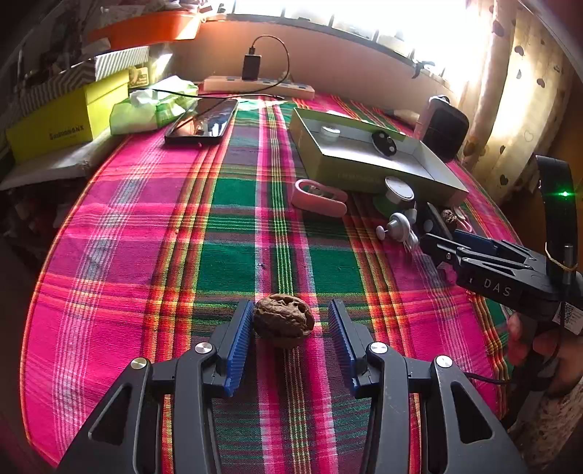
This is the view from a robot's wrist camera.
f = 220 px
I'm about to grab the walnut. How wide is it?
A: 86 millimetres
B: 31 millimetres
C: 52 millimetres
B
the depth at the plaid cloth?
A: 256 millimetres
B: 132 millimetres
B
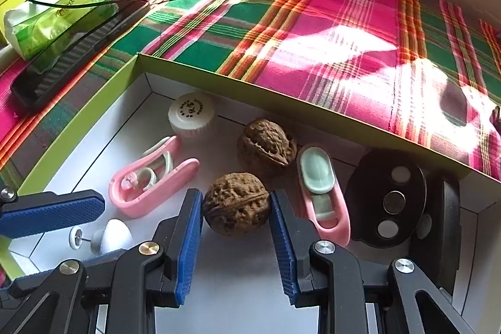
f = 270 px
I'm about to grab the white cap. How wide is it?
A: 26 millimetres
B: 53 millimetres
A
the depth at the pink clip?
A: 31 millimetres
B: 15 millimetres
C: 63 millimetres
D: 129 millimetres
D
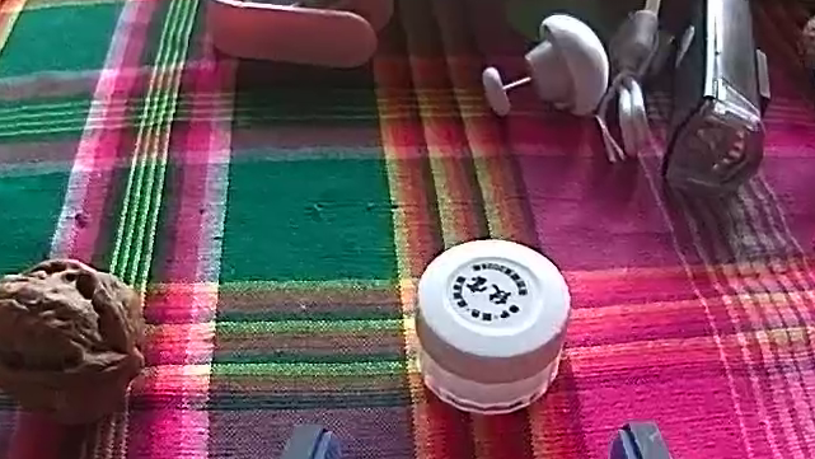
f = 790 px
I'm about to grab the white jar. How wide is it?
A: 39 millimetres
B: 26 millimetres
B
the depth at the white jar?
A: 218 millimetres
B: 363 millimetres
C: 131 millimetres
C
